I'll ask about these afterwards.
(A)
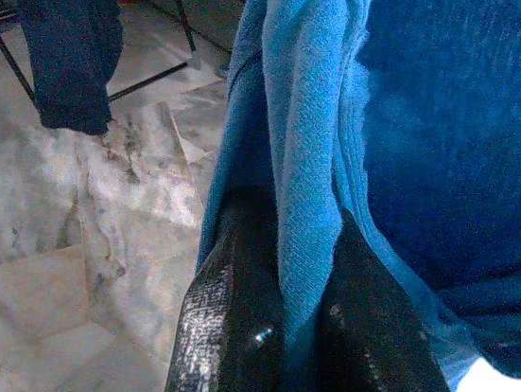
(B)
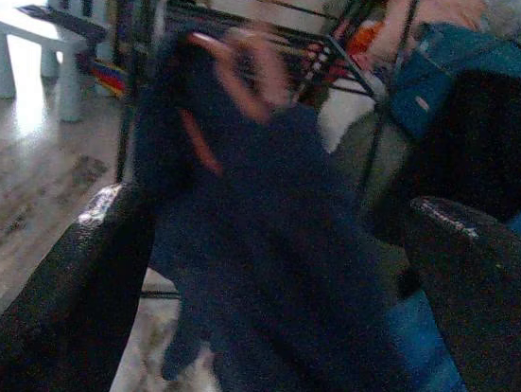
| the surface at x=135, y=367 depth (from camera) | 0.781 m. |
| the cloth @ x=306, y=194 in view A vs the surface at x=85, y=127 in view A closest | The cloth @ x=306, y=194 in view A. |
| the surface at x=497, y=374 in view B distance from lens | 0.069 m. |
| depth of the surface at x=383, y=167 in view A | 0.152 m. |
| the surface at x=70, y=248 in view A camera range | 0.919 m. |
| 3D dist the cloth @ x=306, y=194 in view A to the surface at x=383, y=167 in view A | 0.103 m. |
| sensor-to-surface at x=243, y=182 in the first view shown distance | 0.090 m. |
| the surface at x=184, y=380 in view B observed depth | 0.791 m. |
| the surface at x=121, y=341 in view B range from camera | 0.081 m. |
